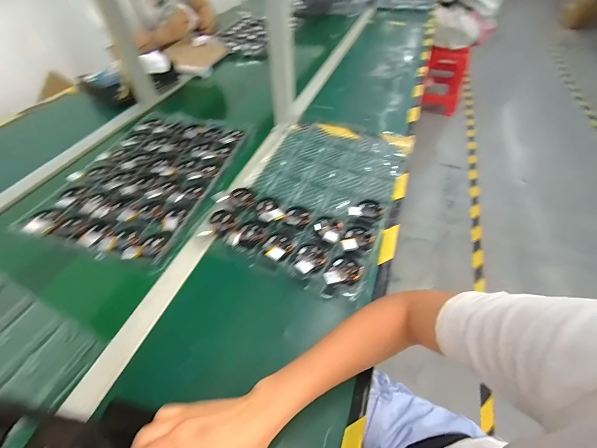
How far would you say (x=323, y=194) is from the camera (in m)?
0.56

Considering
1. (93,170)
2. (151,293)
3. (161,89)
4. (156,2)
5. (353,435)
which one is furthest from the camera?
(156,2)

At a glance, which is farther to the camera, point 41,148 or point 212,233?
point 41,148

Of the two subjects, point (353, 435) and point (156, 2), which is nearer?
point (353, 435)

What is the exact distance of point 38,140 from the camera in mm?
1004

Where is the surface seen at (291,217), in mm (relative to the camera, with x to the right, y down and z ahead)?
(-13, -11, 508)

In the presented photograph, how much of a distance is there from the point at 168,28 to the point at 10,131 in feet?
2.12

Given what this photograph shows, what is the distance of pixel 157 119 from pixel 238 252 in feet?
1.72

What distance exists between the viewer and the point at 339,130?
73.4 cm

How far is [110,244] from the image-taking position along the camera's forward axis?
48.4cm

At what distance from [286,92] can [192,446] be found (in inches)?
26.69

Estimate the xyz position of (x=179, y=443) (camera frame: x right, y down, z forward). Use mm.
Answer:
(-101, 186, 243)

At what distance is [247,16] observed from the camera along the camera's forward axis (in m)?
1.40

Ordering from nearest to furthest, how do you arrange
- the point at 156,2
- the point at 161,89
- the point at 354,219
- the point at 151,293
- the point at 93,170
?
the point at 151,293 → the point at 354,219 → the point at 93,170 → the point at 161,89 → the point at 156,2

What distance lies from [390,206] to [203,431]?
43.7 cm

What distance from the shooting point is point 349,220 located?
0.51 meters

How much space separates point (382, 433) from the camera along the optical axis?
1.506ft

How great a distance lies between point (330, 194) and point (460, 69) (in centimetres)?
236.3

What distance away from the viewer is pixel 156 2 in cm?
111.8

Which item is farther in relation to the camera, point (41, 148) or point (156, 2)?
point (156, 2)

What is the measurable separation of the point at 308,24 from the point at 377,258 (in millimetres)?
1726

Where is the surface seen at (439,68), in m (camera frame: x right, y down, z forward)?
(1.161, -1.280, 2.356)

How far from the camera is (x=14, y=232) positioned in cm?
50.9
